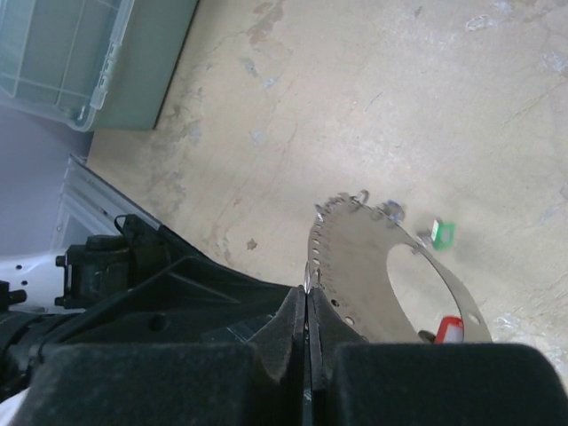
<question>In terms of distance to the camera, which is greater: the spot at x=334, y=40 or the spot at x=25, y=366? Reply in plain English.</question>
<answer>Farther: the spot at x=334, y=40</answer>
<question>Could you check which is nearer to the camera, the spot at x=253, y=92 or the spot at x=541, y=288? Reply in plain English.</question>
<answer>The spot at x=541, y=288 is nearer the lens.</answer>
<question>What's the distance between the spot at x=334, y=40 and the spot at x=253, y=92? Reply in plain English.</question>
<answer>Best guess: 0.12 m.</answer>
